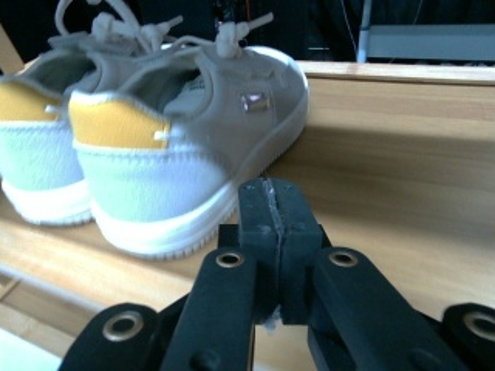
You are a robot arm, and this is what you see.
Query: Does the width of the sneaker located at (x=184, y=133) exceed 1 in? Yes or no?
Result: Yes.
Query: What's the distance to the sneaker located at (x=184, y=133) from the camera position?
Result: 12 cm.
